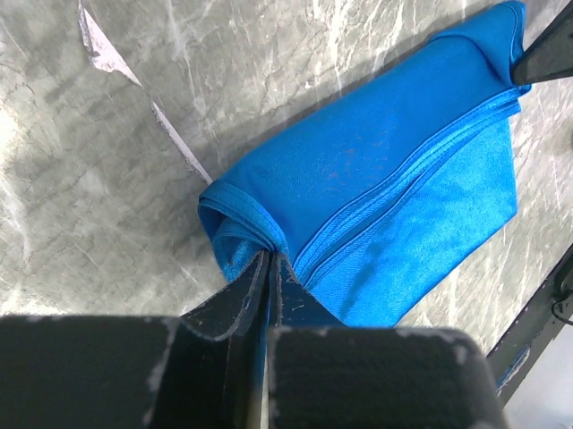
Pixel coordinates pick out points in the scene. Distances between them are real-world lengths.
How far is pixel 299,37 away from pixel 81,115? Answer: 10.2 centimeters
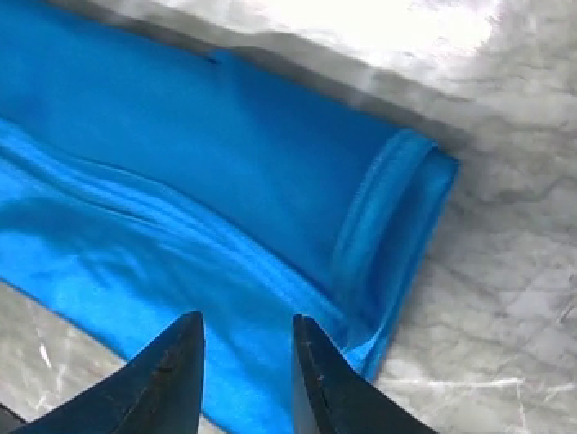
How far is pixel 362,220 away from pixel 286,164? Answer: 2.4 centimeters
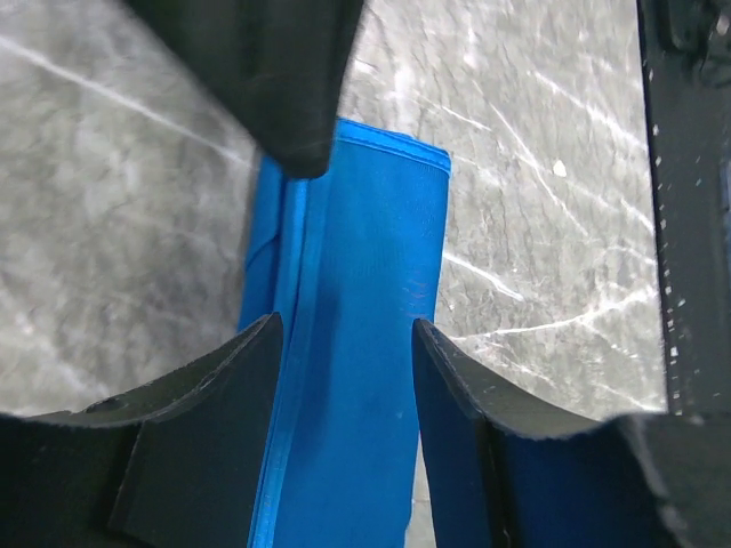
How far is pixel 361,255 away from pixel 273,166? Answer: 5.3 centimeters
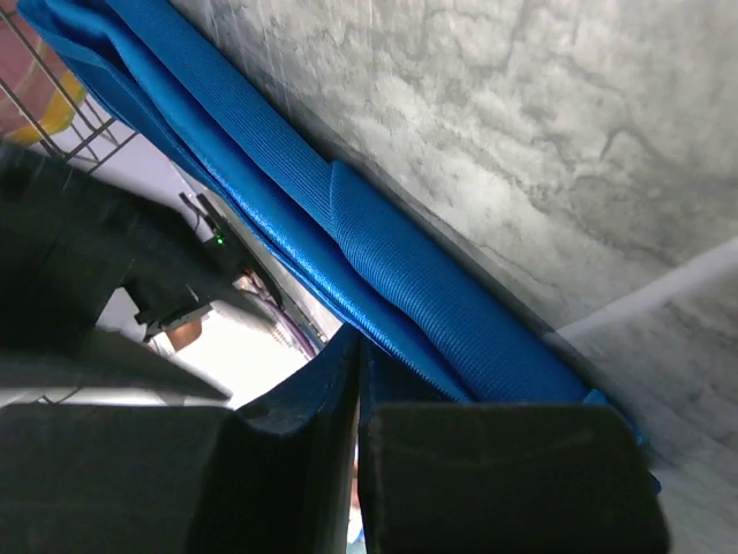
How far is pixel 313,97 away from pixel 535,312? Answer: 6.0 centimeters
